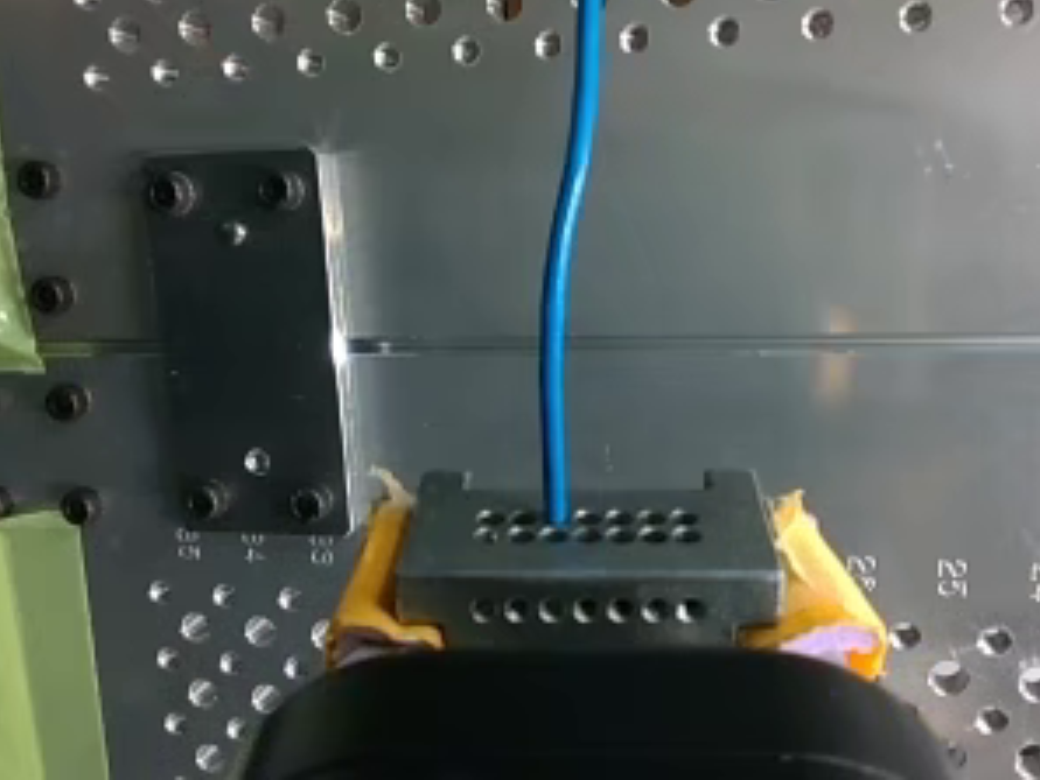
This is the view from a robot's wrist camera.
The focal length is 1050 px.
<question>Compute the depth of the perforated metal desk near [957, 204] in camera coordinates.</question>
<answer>9.0 in</answer>
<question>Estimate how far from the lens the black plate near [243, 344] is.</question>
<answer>10.7 in</answer>
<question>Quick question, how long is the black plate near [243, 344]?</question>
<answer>3.9 in</answer>
